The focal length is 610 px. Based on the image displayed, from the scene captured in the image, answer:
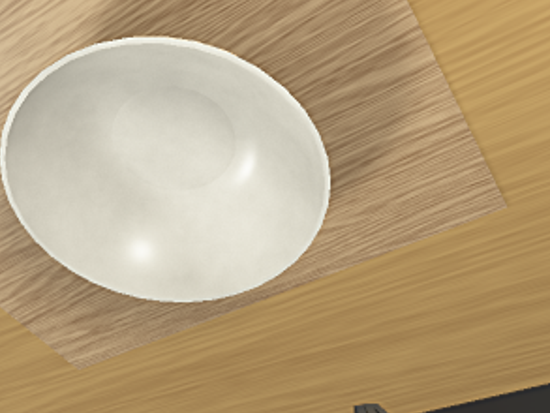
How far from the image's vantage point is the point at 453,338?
0.510 metres

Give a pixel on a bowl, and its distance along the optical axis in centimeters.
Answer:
(164, 169), 39.1 centimeters

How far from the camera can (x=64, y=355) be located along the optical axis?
0.526 m

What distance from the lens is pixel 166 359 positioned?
530 millimetres

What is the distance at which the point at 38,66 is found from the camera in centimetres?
34.6

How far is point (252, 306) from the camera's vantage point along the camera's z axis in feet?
1.592
